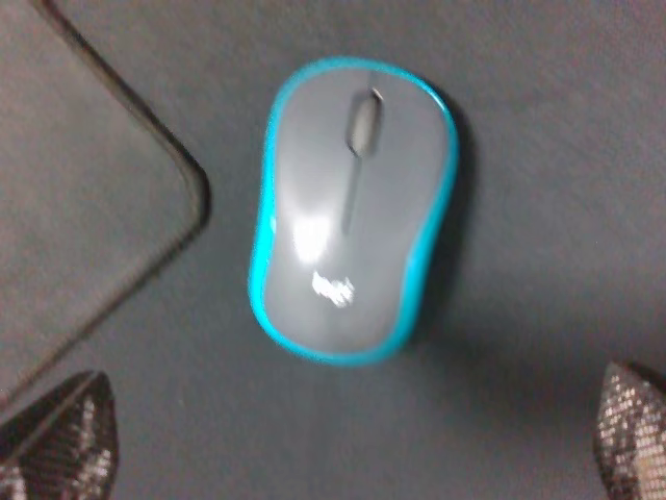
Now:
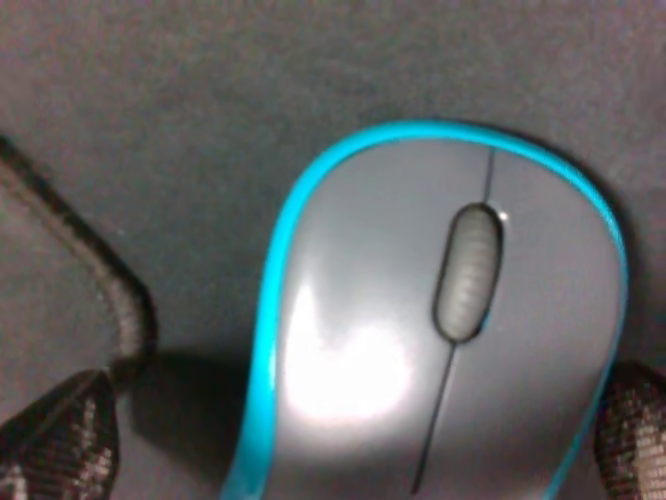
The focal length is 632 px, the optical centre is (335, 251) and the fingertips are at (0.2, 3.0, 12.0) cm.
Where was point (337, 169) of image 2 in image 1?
[298, 90]
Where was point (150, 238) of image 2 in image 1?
[207, 142]
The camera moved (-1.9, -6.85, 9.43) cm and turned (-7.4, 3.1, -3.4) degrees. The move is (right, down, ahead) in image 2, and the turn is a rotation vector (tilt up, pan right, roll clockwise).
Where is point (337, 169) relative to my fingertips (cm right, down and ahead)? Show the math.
Same point in image 1: (298, 90)
Lens distortion: small
Corrected for the turn = (298, 90) rotated by (7.4, -3.1, 3.4) degrees = (274, -4)
Parallax in y = -4 − 169 = -173 px
Pixels from centre = -4 − 251 = -255 px
Depth = (focal length × move down − pixels from centre × move ahead) / parallax = (632 × (-6.85) − (-255) × 9.43) / (-173) = (-4329.2 − (-2404.65)) / (-173) = -1924.55 / (-173) = 11.1 cm
Right of the camera = (x − centre x) × depth / focal length = (337 − 335) × 11.1 / 632 = 0.0 cm
Down from the camera = (y − centre y) × depth / focal length = (169 − 251) × 11.1 / 632 = -1.4 cm
From the fingertips = (right, down, depth) − fingertips = (0.0, -1.4, 11.1) − (0.2, 3.0, 12.0) = (-0.2, -4.4, -0.9) cm
If I closed now, would that point be between the fingertips? no
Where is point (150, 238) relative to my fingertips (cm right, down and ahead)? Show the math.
Same point in image 1: (207, 142)
Lens distortion: small
Corrected for the turn = (207, 142) rotated by (7.4, -3.1, 3.4) degrees = (176, 45)
Parallax in y = 45 − 238 = -193 px
Pixels from centre = 45 − 251 = -206 px
Depth = (focal length × move down − pixels from centre × move ahead) / parallax = (632 × (-6.85) − (-206) × 9.43) / (-193) = (-4329.2 − (-1942.58)) / (-193) = -2386.62 / (-193) = 12.4 cm
Right of the camera = (x − centre x) × depth / focal length = (150 − 335) × 12.4 / 632 = -3.6 cm
Down from the camera = (y − centre y) × depth / focal length = (238 − 251) × 12.4 / 632 = -0.3 cm
From the fingertips = (right, down, depth) − fingertips = (-3.6, -0.3, 12.4) − (0.2, 3.0, 12.0) = (-3.8, -3.3, 0.4) cm
If I closed now, would that point be between the fingertips? no
